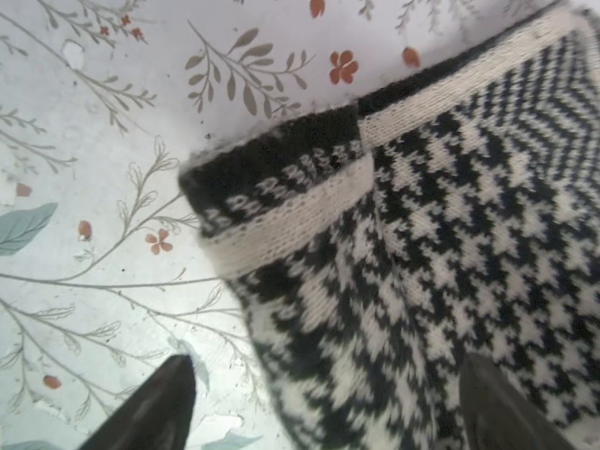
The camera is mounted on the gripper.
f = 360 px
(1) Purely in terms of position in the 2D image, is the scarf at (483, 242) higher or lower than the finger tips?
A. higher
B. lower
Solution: A.
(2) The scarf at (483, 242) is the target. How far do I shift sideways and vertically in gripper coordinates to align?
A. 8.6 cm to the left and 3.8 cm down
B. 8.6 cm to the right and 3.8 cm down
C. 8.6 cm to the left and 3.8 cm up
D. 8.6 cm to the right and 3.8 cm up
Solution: B.
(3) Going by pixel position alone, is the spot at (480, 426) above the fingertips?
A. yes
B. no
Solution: B.
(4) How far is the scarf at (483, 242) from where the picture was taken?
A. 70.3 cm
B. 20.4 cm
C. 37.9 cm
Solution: B.
